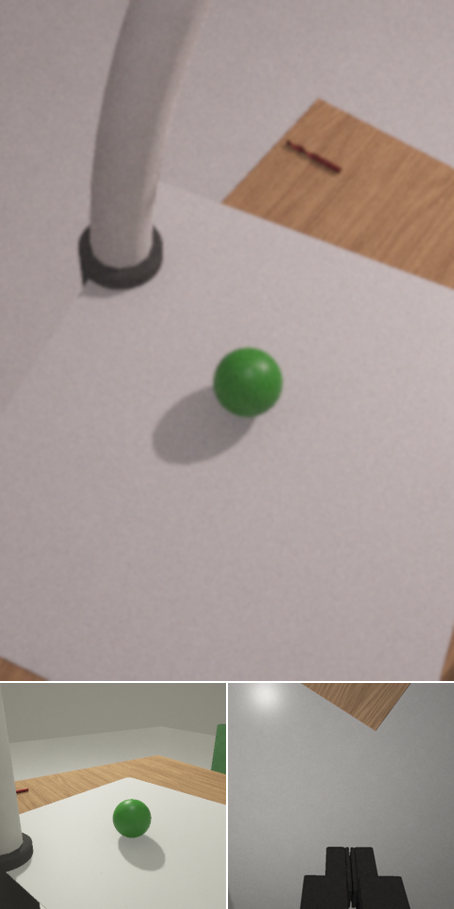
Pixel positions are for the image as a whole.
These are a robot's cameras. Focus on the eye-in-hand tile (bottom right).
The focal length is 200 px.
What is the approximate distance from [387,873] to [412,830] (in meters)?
0.539

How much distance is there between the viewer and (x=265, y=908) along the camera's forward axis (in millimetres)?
2135

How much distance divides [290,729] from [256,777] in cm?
36.9

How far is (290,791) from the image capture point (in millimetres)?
1232

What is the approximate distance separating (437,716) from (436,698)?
8.3 cm

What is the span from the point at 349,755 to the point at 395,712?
30.6 centimetres

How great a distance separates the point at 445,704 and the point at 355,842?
103.8cm

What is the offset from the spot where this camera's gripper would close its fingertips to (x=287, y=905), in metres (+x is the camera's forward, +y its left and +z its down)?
(1.979, 0.579, 1.130)

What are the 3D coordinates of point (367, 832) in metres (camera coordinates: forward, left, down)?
(1.473, -0.189, 0.267)

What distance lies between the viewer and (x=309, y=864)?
168.5 centimetres

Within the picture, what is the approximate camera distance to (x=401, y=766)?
3.794 ft

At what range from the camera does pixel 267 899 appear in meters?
2.029

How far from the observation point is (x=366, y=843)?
5.074 ft

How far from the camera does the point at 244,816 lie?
1.340 m

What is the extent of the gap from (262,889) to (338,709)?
5.854 feet

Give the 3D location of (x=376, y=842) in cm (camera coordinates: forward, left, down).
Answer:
(153.8, -26.7, 34.9)

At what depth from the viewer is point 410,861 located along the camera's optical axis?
5.555 ft

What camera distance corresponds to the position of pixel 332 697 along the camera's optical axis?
0.279 meters

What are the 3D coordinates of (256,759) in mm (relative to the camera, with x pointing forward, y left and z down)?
(1095, 475, -202)
